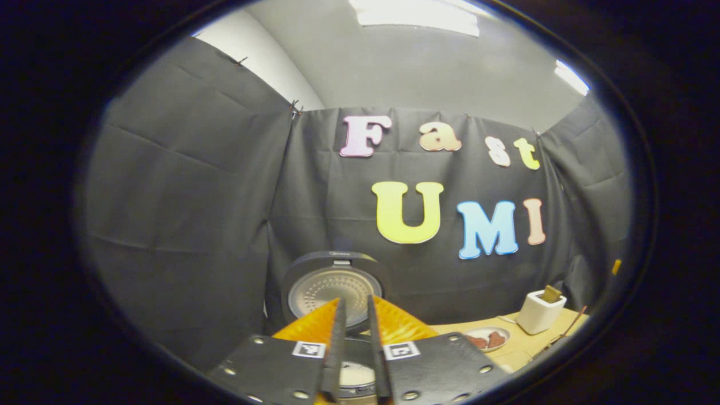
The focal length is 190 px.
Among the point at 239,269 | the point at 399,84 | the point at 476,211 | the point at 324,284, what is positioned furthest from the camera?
the point at 399,84

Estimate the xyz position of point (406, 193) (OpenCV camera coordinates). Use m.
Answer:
(0.230, -0.053, 0.881)

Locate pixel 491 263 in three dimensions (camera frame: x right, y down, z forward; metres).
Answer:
(0.670, 0.348, 0.709)

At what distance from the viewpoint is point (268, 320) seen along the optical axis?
744 millimetres

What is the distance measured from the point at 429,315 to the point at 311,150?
1215 mm

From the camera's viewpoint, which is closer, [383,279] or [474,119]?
[383,279]

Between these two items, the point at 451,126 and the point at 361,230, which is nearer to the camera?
the point at 361,230

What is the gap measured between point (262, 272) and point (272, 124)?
0.985 m

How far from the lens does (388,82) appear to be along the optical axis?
85.03 inches

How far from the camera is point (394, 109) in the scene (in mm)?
1117

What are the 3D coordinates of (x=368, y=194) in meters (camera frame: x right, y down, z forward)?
(0.044, -0.047, 0.899)

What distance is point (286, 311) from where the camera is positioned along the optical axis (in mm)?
298

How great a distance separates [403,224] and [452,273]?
0.365 m

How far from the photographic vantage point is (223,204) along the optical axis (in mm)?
638

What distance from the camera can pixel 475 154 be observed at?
0.913m

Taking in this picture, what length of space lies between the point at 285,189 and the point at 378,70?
236.6cm

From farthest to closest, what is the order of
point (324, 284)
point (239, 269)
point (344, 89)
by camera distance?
point (344, 89), point (239, 269), point (324, 284)

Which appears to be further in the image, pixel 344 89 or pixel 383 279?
pixel 344 89

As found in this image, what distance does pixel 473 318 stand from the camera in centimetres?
62.9

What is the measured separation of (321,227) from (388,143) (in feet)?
2.129

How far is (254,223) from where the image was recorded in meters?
0.798

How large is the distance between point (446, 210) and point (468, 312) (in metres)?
0.630

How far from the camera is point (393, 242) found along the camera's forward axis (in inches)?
31.55
